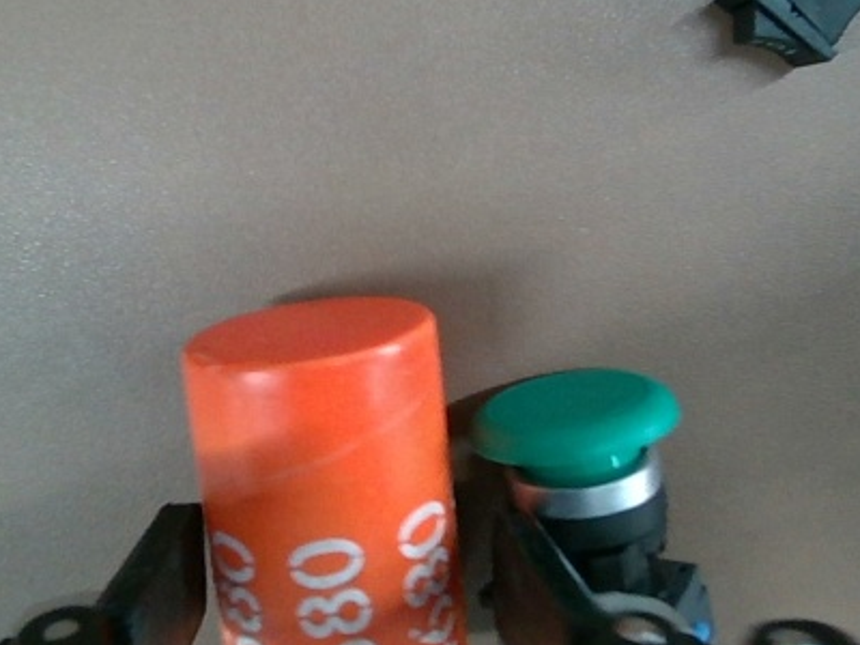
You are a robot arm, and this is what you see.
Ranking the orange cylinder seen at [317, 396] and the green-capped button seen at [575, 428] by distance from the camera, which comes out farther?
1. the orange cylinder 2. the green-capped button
2. the green-capped button
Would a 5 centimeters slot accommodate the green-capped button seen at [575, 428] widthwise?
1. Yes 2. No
1. Yes
